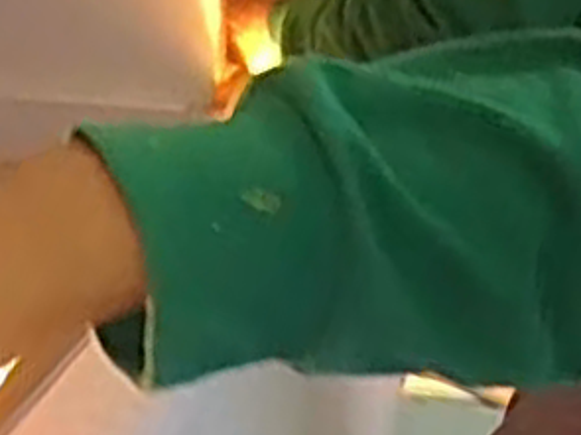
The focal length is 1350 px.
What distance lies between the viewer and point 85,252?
0.316 meters

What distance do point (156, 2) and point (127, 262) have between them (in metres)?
0.785

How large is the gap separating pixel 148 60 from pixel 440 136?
2.515 feet

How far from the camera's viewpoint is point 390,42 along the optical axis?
871 millimetres

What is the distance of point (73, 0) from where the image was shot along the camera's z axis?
1068 millimetres

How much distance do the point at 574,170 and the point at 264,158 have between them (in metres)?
0.082

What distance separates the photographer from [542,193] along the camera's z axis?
0.347m

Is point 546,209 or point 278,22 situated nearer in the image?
point 546,209

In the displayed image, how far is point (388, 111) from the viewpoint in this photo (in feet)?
1.143

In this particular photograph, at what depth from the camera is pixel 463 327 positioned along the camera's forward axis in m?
0.363

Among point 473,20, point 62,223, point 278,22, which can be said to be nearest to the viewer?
point 62,223

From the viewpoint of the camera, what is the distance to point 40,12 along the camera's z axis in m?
1.068

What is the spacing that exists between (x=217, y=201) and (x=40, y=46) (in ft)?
2.583

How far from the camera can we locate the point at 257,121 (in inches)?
13.69

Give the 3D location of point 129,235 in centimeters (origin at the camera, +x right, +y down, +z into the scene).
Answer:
(-3.7, 0.4, 31.9)

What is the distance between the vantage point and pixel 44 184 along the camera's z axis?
325 mm

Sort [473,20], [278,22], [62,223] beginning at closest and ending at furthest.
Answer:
[62,223] < [473,20] < [278,22]

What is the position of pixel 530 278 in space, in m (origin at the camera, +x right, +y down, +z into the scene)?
(0.064, 0.016, 0.355)

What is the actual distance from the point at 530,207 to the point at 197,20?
0.770 meters

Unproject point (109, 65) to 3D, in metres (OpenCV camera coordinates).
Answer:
(-0.143, -0.121, 1.093)

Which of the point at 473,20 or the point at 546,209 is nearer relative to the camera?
the point at 546,209
